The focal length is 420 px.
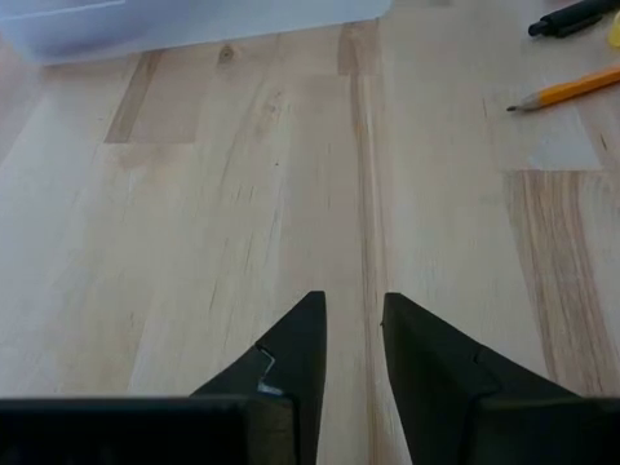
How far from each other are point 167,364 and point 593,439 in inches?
5.12

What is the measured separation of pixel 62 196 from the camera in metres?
0.18

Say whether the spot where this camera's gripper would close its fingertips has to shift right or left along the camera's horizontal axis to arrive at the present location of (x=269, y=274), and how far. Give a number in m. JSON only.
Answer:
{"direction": "left", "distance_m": 0.027}

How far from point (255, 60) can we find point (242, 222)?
4.19 inches

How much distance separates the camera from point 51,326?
0.490ft

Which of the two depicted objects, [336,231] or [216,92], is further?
[216,92]

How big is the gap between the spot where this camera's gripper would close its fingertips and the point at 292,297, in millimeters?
45

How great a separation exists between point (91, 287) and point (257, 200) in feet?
0.23

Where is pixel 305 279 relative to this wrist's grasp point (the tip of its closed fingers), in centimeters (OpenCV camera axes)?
(-1.3, -0.3, 4.5)

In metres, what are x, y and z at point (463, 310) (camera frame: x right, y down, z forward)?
(0.053, 0.027, 0.144)

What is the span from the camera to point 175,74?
224 mm

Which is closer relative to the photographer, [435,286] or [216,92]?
[435,286]

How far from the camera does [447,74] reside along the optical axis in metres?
0.21

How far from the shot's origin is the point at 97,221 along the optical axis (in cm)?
17.4

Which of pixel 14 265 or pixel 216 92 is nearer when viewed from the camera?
pixel 14 265

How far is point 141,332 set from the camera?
14.6 cm

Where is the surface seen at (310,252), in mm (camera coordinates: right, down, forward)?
(0, 8, 160)

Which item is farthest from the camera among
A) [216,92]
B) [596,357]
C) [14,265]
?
[216,92]

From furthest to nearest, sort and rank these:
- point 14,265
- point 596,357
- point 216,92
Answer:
point 216,92 > point 14,265 > point 596,357

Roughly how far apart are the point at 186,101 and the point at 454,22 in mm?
156

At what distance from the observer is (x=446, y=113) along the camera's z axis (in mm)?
197

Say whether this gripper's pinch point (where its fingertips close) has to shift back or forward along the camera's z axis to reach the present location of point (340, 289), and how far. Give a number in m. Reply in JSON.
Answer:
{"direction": "forward", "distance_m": 0.042}

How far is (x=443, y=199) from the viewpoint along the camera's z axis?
0.558 ft

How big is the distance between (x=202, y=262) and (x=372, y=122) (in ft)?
0.33

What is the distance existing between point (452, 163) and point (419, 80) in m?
0.06

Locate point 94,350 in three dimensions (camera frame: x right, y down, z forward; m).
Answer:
(-0.074, 0.041, 0.144)

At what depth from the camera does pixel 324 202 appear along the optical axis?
0.17 metres
